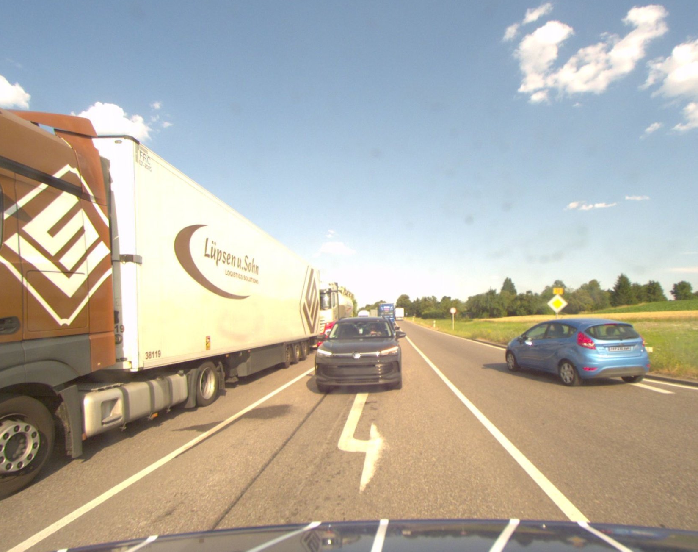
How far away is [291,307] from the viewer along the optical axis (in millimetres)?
13327

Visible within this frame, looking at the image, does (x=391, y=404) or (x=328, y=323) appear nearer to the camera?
(x=391, y=404)

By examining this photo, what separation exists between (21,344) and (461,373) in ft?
31.8

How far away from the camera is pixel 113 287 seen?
207 inches

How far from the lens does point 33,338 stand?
3942 mm

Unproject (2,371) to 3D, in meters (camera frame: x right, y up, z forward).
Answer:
(-3.00, -0.86, 3.60)

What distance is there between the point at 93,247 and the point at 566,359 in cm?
813

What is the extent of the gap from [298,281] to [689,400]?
37.9ft

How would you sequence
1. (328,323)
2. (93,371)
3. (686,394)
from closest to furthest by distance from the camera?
(93,371), (686,394), (328,323)

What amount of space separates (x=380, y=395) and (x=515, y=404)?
283cm

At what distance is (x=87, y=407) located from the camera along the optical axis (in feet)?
15.1

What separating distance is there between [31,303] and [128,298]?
1.30 meters

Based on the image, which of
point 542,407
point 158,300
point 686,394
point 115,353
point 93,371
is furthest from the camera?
point 686,394

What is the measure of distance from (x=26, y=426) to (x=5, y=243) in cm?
170

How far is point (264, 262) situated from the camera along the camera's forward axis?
423 inches

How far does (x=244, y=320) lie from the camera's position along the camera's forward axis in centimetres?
910

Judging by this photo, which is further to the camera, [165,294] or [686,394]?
[686,394]

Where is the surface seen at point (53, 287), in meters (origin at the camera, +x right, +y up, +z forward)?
(-2.97, -0.15, 4.25)

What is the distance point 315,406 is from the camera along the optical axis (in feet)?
24.3

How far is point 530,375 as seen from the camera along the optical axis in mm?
8820

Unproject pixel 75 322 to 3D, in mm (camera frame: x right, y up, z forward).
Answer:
(-2928, -536, 4461)

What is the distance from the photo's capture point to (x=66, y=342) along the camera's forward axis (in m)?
4.33

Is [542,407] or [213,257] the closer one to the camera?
[542,407]
